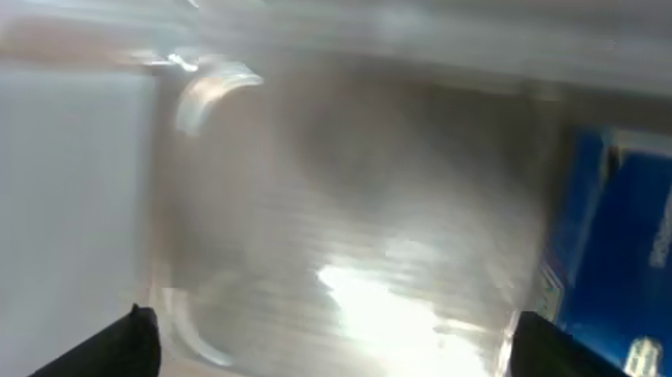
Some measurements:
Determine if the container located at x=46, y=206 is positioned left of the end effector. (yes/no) Yes.
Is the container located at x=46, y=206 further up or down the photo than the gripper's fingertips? The container located at x=46, y=206 is further up in the photo.
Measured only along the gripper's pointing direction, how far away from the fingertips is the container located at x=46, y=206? 0.082 m or so.
